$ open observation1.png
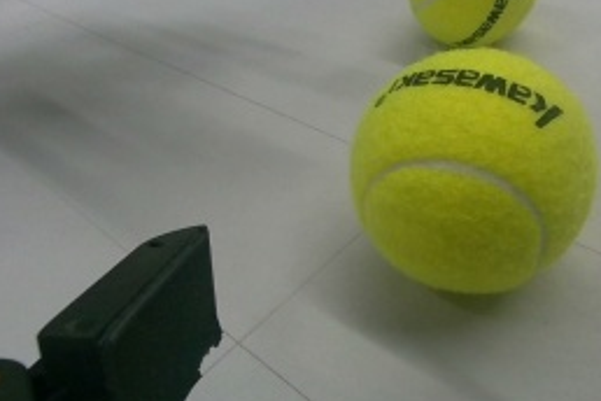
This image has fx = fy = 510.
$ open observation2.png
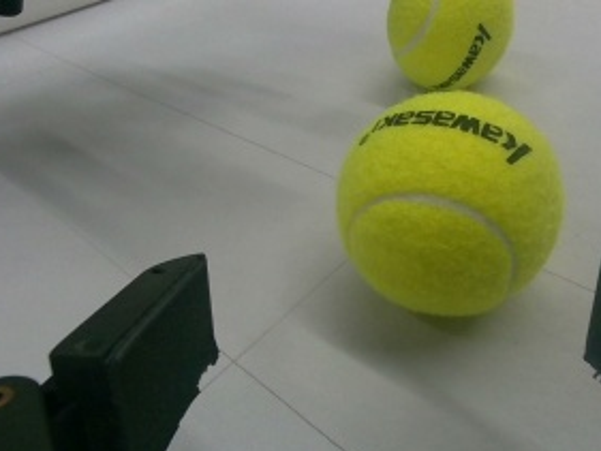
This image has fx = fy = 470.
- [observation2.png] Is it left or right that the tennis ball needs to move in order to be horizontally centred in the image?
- left
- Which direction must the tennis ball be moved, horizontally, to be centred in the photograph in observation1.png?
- left
